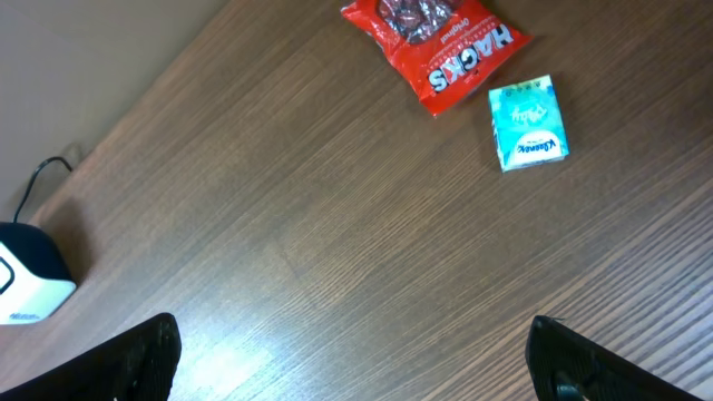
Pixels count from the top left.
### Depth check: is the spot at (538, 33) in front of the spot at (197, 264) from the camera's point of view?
Yep.

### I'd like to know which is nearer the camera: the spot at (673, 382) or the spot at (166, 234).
The spot at (673, 382).

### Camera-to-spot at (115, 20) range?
41.7 centimetres.

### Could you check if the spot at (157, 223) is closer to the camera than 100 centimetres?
Yep.

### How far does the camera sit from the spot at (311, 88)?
41.8 centimetres.

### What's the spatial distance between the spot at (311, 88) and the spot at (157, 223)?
25.9 centimetres.

